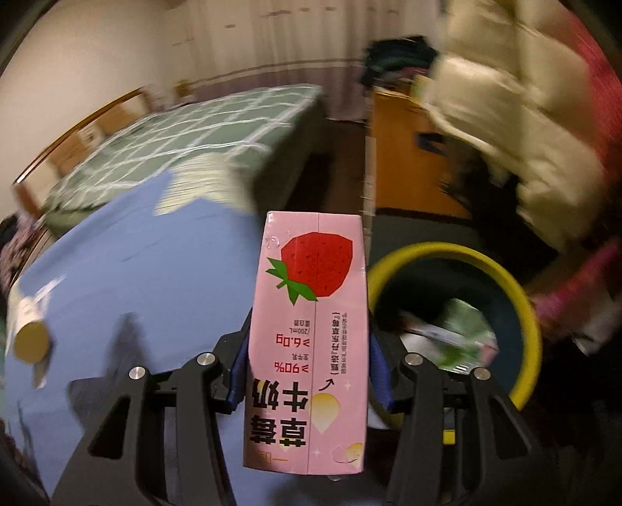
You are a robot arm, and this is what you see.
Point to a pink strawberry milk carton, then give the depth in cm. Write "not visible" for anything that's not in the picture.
(309, 331), 9.6 cm
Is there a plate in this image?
no
